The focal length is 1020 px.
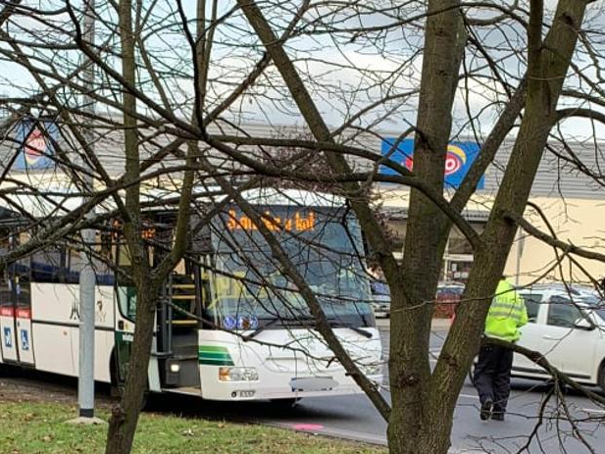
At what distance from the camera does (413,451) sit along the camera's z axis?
341cm

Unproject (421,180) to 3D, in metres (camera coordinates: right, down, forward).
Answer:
(0.38, -0.15, 3.28)

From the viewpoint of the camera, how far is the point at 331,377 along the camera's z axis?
12419 mm

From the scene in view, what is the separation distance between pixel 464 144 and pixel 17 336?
13.2 meters

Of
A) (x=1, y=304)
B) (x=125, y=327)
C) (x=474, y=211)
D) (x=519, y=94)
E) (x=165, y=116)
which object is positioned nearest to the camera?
(x=165, y=116)

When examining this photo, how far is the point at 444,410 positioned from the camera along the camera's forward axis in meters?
3.40

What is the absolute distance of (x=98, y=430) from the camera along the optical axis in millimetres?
10892

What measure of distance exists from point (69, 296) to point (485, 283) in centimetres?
1273

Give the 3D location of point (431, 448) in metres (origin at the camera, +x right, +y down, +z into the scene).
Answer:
(0.43, 0.74, 3.39)

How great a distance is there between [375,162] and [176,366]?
9996mm

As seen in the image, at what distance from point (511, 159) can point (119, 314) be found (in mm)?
11403

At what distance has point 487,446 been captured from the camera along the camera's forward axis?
7945 mm

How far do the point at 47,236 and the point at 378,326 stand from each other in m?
8.60

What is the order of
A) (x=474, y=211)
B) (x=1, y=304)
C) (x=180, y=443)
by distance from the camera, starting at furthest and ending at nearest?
(x=1, y=304), (x=180, y=443), (x=474, y=211)

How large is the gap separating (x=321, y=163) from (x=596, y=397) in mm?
1388

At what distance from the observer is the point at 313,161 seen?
13.6 ft

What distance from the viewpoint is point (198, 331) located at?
41.8 ft

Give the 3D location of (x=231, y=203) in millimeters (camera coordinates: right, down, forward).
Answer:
(-339, -113, 4887)

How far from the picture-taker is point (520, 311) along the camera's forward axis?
39.4 feet

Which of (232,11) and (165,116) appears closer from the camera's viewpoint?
(165,116)

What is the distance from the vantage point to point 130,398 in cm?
506

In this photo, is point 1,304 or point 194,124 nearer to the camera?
point 194,124
